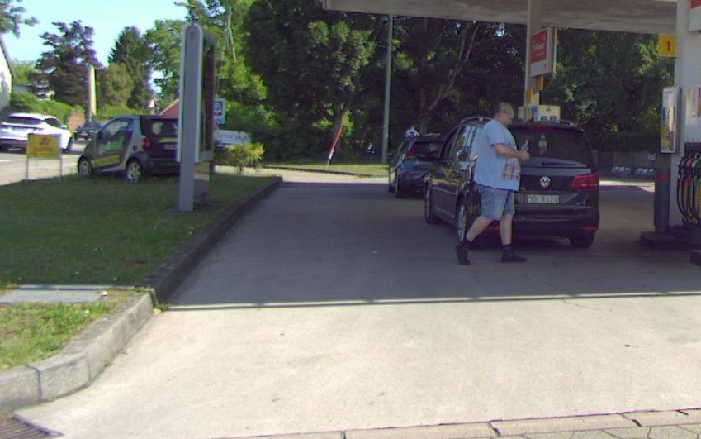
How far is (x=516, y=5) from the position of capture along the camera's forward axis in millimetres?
21448

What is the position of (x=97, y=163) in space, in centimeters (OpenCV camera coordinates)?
(-554, -128, 1996)

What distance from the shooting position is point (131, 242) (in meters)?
9.13

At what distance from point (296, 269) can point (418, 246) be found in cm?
188

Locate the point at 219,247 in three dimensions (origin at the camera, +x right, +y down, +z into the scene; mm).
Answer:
(-1441, 289, 9910)

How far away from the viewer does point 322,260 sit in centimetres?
897

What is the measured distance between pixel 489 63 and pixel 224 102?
15350 millimetres

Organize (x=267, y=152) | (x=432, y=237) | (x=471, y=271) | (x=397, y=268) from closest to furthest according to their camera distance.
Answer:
(x=397, y=268)
(x=471, y=271)
(x=432, y=237)
(x=267, y=152)

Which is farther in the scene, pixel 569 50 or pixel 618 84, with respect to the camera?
pixel 569 50

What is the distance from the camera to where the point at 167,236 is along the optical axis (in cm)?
948

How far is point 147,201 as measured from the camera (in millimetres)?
13379

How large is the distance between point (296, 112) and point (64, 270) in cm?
3200

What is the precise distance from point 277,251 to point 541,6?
1460 cm

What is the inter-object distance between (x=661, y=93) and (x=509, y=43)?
3378cm

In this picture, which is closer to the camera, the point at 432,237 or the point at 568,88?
the point at 432,237

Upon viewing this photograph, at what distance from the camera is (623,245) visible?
9874 mm

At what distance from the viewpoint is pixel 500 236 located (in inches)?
363

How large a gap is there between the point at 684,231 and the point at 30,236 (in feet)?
24.8

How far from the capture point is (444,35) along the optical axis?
39560 millimetres

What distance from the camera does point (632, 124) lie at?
124 feet

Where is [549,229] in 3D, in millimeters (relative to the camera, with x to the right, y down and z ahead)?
(2419, 134, 9776)

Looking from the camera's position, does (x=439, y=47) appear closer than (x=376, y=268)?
No

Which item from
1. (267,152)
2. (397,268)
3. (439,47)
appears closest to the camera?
(397,268)
